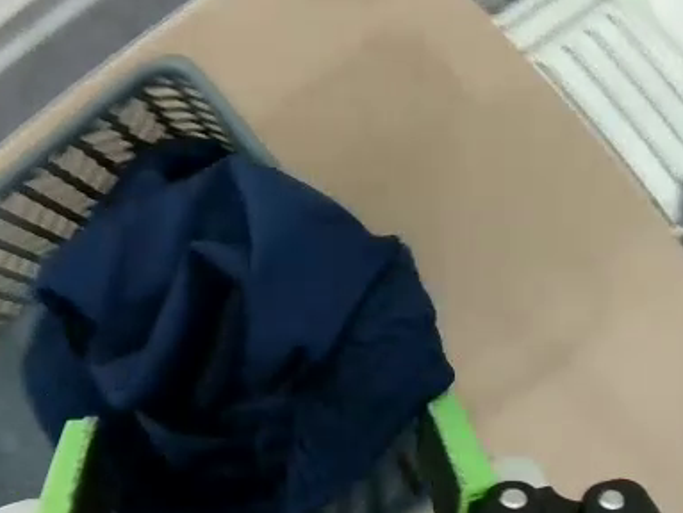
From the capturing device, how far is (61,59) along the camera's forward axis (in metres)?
1.442

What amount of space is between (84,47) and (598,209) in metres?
1.418

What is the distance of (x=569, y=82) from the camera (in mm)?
528

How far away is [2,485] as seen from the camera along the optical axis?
1.172 ft

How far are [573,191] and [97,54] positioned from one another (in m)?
1.369

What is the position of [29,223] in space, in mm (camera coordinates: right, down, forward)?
(-159, -16, 303)

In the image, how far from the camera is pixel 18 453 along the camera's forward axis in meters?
0.361

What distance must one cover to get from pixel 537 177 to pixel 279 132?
0.158 m

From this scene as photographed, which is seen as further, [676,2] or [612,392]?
[676,2]

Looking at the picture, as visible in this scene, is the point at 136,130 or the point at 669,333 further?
the point at 669,333

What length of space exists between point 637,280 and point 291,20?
27.1 centimetres

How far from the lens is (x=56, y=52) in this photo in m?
1.448

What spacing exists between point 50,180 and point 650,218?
13.07 inches

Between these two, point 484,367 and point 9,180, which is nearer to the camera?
point 9,180

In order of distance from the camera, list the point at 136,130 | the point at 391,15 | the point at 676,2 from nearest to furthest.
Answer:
the point at 136,130, the point at 391,15, the point at 676,2

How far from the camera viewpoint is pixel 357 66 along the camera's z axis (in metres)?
0.392

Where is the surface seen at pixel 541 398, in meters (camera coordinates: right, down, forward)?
(0.112, 0.079, 0.344)

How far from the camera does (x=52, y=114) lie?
410mm

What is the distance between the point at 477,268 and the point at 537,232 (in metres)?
0.042

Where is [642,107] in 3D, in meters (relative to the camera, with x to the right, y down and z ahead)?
(0.268, -0.127, 0.517)

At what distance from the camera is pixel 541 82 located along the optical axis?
0.378 meters

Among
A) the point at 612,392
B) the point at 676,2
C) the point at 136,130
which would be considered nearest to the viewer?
the point at 136,130

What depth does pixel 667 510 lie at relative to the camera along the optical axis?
0.324 m
